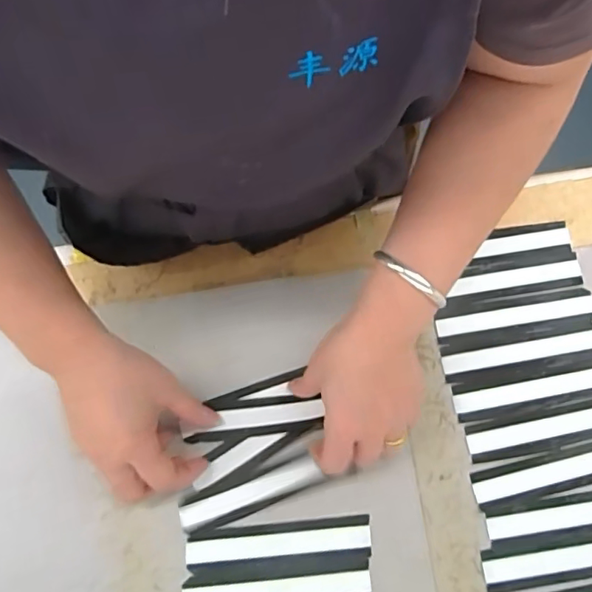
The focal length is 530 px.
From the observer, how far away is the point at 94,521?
17.03 inches

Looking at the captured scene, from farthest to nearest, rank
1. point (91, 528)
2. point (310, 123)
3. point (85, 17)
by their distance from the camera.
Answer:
point (91, 528)
point (310, 123)
point (85, 17)

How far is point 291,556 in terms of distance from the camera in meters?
0.40

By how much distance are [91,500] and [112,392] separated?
0.426ft

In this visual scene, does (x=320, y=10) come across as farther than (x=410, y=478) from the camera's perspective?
No

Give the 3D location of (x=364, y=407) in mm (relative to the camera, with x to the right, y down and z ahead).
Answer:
(48, 77, 353)

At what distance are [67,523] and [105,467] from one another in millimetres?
101

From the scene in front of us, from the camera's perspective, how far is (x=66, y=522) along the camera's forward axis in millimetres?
441

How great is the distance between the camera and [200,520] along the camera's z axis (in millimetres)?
417

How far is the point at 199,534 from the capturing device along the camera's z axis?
1.359 ft

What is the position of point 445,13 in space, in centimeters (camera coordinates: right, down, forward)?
(5.5, -10.2, 19.0)

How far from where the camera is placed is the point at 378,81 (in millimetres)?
227

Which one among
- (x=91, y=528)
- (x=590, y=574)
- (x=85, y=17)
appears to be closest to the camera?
(x=85, y=17)

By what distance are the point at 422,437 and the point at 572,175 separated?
0.29 metres

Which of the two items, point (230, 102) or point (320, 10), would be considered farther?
point (230, 102)

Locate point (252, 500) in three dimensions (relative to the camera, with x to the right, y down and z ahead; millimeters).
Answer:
(-33, 164, 421)

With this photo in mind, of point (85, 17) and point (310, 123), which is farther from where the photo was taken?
point (310, 123)

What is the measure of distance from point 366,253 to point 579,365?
0.685 feet

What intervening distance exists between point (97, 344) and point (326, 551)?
0.751 ft

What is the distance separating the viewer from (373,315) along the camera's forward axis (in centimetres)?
34.6

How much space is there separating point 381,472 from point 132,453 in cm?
18.6

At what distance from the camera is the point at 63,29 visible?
0.19 m

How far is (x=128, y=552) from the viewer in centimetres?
41.5
